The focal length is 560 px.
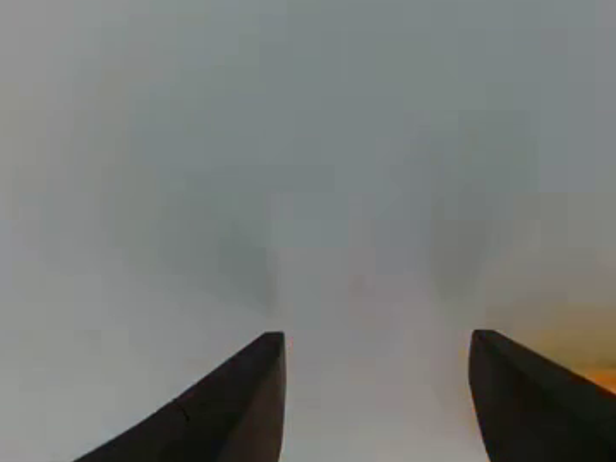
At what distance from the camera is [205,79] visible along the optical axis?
9.7 cm

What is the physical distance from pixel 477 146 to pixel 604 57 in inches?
1.00

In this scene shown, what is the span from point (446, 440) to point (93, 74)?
0.116 metres

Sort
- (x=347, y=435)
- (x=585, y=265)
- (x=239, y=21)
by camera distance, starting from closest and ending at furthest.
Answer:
(x=239, y=21) → (x=585, y=265) → (x=347, y=435)

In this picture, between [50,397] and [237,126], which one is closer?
[237,126]

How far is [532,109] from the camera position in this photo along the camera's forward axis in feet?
0.326

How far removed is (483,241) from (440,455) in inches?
2.52

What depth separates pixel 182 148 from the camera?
103 mm

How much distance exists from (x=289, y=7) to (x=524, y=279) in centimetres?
7.2

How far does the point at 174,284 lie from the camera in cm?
11.7

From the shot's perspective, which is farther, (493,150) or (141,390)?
(141,390)

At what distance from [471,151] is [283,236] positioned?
3.9 cm

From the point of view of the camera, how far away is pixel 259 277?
4.58 inches

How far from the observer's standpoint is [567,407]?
70 millimetres

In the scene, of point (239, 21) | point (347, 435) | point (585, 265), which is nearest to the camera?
point (239, 21)

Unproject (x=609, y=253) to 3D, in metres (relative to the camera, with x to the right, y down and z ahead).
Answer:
(0.063, 0.005, 0.113)

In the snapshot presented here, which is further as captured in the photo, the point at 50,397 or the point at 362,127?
the point at 50,397

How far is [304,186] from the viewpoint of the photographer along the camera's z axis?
10.7 centimetres

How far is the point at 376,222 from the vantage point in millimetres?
110

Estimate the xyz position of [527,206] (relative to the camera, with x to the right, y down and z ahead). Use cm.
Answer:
(4.3, -0.5, 10.8)

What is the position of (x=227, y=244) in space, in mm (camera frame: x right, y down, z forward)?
(-16, 3, 112)

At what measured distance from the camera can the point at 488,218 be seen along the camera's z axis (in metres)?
0.110
